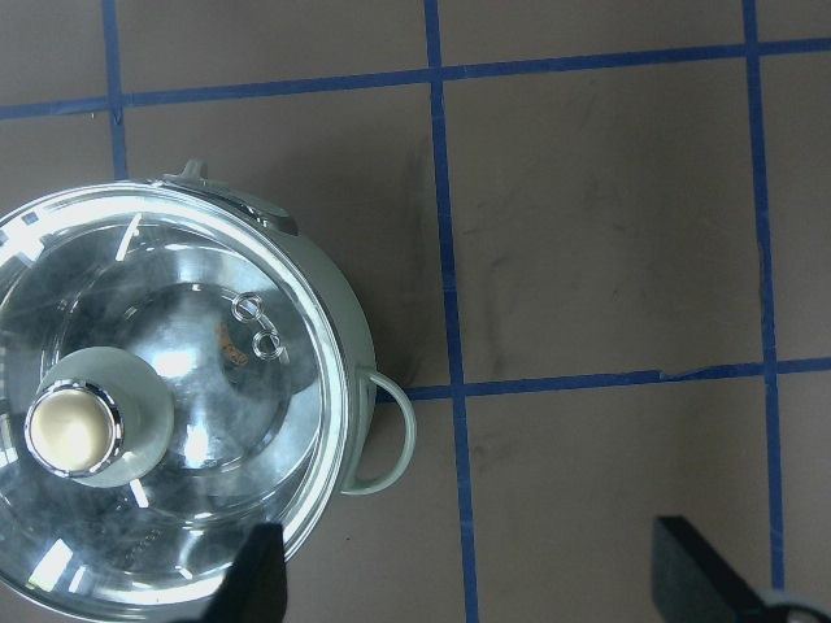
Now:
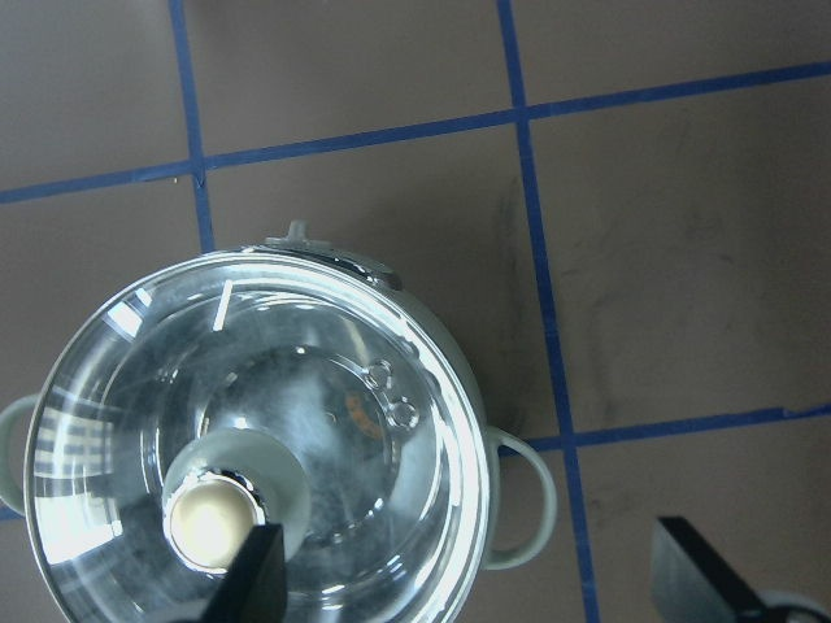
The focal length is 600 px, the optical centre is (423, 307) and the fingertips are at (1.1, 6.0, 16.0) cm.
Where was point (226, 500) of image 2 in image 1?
[87, 411]
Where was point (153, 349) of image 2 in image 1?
[50, 274]
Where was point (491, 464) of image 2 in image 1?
[357, 401]
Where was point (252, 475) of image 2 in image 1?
[115, 391]
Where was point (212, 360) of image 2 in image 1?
[112, 291]
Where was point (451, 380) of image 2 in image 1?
[323, 322]
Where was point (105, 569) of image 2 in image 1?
[4, 493]
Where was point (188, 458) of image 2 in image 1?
[58, 369]
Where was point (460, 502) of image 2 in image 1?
[325, 435]
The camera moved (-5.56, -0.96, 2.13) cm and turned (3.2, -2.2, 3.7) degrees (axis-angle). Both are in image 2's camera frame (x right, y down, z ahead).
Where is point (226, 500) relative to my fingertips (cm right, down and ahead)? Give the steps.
Same point in image 1: (87, 411)
Lens distortion: small
Corrected for the turn = (87, 411) rotated by (-3.2, 2.2, -3.7) degrees = (121, 464)
Parallax in x = 121 - 226 = -105 px
Pixels from centre = 121 - 423 = -302 px
Depth = (focal length * move right - pixels from centre * move ahead) / parallax = (600 * (-5.56) - (-302) * 2.13) / (-105) = (-3336 - (-643.26)) / (-105) = -2692.74 / (-105) = 25.6 cm
Right of the camera = (x - centre x) * depth / focal length = (226 - 423) * 25.6 / 600 = -8.4 cm
Down from the camera = (y - centre y) * depth / focal length = (500 - 307) * 25.6 / 600 = 8.2 cm
Offset = (right, down, depth) - fingertips = (-8.4, 8.2, 25.6) - (1.1, 6.0, 16.0) = (-9.5, 2.2, 9.6) cm
Between the fingers? no
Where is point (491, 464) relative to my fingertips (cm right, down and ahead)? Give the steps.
Same point in image 1: (357, 401)
Lens distortion: small
Corrected for the turn = (357, 401) rotated by (-3.2, 2.2, -3.7) degrees = (387, 439)
Parallax in x = 387 - 491 = -104 px
Pixels from centre = 387 - 423 = -36 px
Depth = (focal length * move right - pixels from centre * move ahead) / parallax = (600 * (-5.56) - (-36) * 2.13) / (-104) = (-3336 - (-76.68)) / (-104) = -3259.32 / (-104) = 31.3 cm
Right of the camera = (x - centre x) * depth / focal length = (491 - 423) * 31.3 / 600 = 3.5 cm
Down from the camera = (y - centre y) * depth / focal length = (464 - 307) * 31.3 / 600 = 8.2 cm
Offset = (right, down, depth) - fingertips = (3.5, 8.2, 31.3) - (1.1, 6.0, 16.0) = (2.4, 2.2, 15.3) cm
Between the fingers? no
